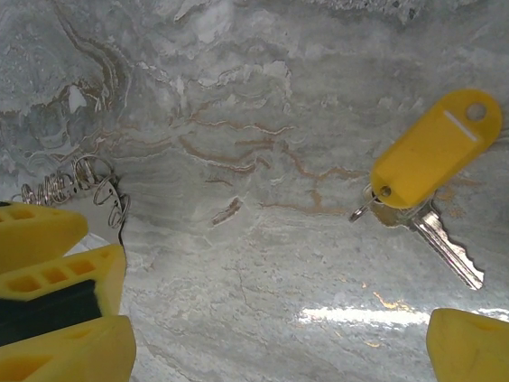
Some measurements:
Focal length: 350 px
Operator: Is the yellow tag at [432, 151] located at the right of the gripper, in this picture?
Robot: yep
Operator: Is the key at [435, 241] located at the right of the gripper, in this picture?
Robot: yep
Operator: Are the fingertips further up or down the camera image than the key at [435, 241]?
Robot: down
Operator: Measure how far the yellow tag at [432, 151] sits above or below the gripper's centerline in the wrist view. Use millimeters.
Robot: 34 millimeters up
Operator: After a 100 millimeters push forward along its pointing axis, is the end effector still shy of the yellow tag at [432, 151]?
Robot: nope
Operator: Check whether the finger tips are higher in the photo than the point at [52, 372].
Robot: yep
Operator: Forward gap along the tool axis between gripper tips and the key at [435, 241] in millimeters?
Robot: 39 millimeters
